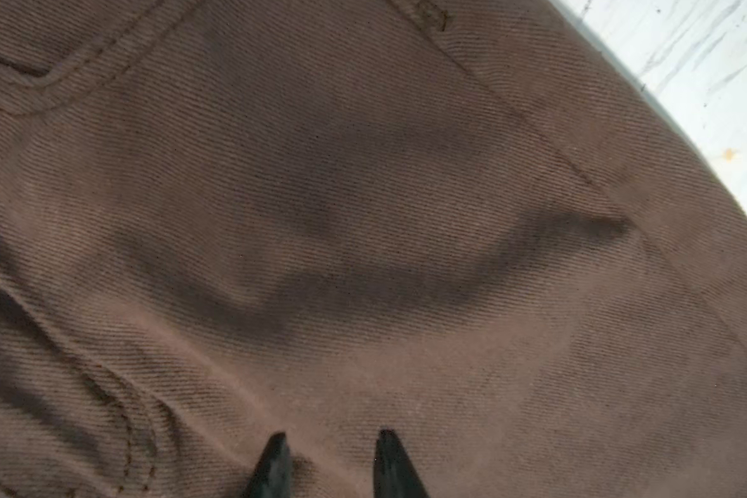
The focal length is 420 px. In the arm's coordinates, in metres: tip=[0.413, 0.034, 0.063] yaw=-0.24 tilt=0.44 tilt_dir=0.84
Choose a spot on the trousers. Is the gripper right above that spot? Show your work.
Trousers: at (196, 167)
Spot straight below the gripper: (295, 357)
Gap right in the picture: about -0.030 m
Gap up in the picture: about 0.058 m
Picture right, in the arm's axes = (cos(yaw), sin(yaw)) = (cos(-0.24), sin(-0.24)) = (0.971, -0.238)
Picture up, in the arm's axes = (-sin(yaw), cos(yaw)) = (0.238, 0.971)
Move = gap right * picture right + gap up * picture up = -0.030 * (0.971, -0.238) + 0.058 * (0.238, 0.971) = (-0.015, 0.063) m
New position = tip + move = (0.413, 0.034) + (-0.015, 0.063) = (0.398, 0.097) m
Length of the move = sqrt((-0.015)^2 + 0.063^2) = 0.065 m
Lined up (within 0.02 m)? 0.065 >= 0.02, so no
